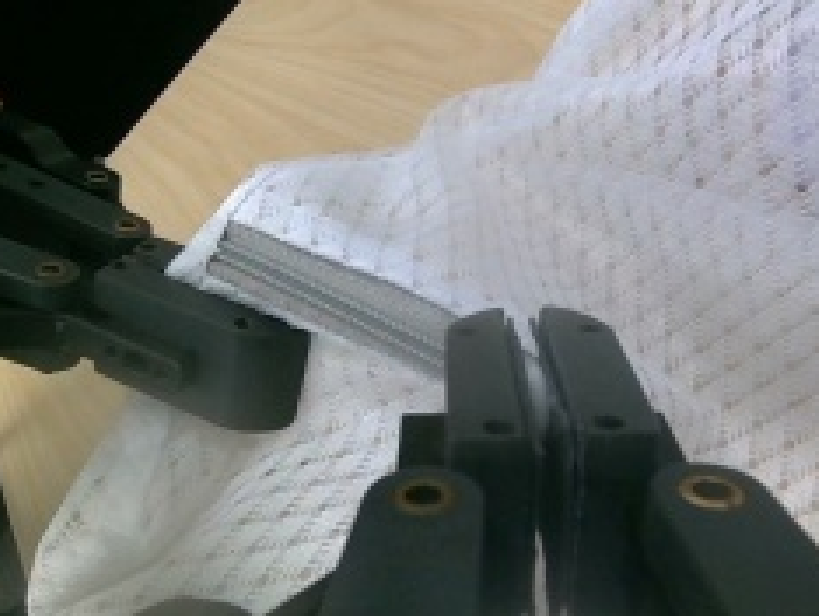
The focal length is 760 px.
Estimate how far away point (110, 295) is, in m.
0.14
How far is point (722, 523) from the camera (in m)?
0.06
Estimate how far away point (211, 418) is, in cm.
14.4
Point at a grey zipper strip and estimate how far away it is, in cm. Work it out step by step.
Location: (330, 299)
Endpoints: (319, 331), (346, 267)
Size in pixels = √((346 − 319)² + (331 − 267)²) = 69 px
Physical size ≈ 1.2 cm
Depth = focal length × physical size / size in pixels = 760 × 1.2 / 69 = 13.2 cm
